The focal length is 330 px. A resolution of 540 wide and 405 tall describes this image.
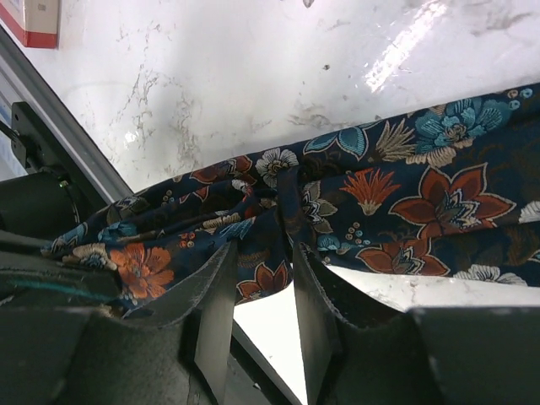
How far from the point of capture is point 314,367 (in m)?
0.085

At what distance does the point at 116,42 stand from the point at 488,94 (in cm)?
21.0

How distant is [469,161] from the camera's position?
0.111 meters

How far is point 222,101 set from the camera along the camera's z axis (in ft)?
0.579

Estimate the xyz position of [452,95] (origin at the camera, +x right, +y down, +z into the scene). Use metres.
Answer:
(0.066, -0.038, 0.116)

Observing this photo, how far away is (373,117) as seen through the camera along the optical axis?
134 millimetres

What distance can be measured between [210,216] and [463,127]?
10.7cm

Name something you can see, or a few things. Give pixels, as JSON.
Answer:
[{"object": "tie", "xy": [405, 198]}]

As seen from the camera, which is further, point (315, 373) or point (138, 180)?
point (138, 180)

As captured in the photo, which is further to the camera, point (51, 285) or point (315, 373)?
point (51, 285)

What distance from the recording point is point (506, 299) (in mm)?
128

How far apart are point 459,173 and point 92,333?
0.385ft

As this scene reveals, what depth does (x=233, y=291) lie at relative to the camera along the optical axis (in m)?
0.133

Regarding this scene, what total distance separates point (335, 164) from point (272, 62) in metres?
0.056

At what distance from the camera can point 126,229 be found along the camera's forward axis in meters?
0.150

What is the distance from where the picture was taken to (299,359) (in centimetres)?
21.1

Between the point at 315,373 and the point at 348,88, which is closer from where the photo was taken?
the point at 315,373

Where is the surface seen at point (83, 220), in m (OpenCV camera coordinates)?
(-0.163, 0.015, 0.288)
